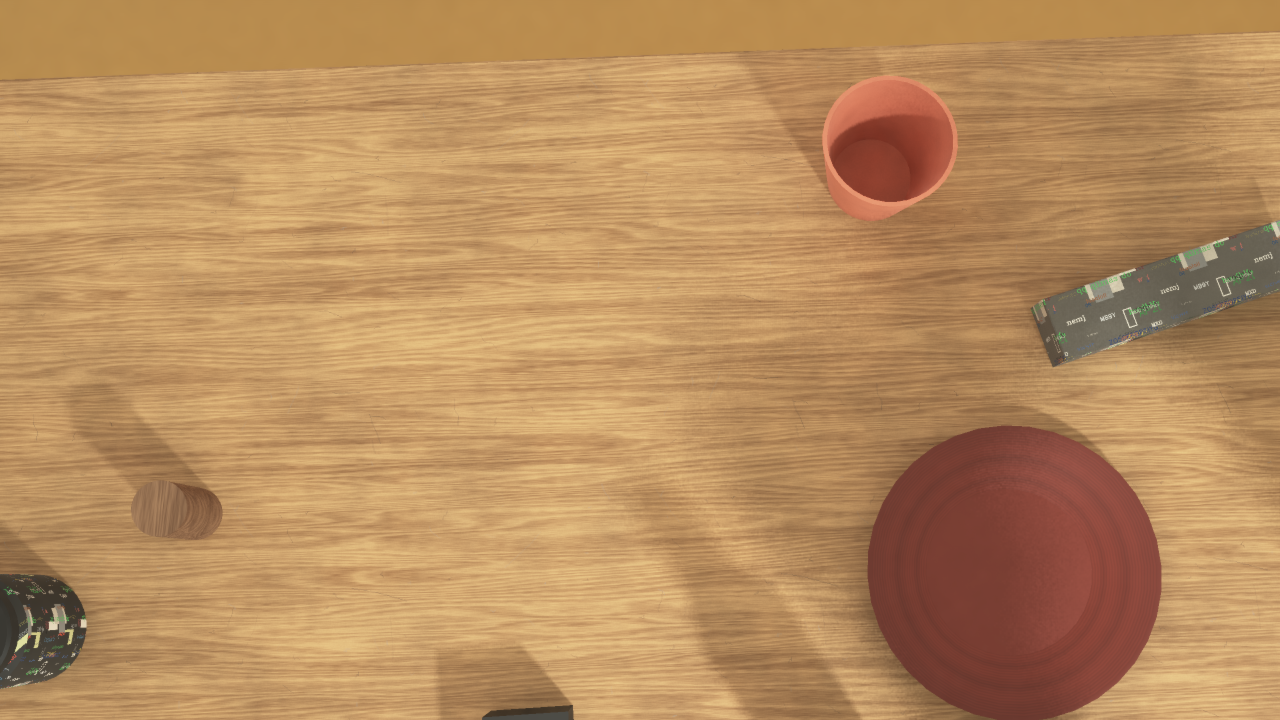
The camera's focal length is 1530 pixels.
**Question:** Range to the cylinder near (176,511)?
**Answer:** 39.3 in

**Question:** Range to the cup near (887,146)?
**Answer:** 43.5 in

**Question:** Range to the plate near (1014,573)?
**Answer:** 41.8 in

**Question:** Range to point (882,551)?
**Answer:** 41.4 in

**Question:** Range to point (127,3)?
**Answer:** 74.1 in

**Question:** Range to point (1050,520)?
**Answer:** 42.0 in

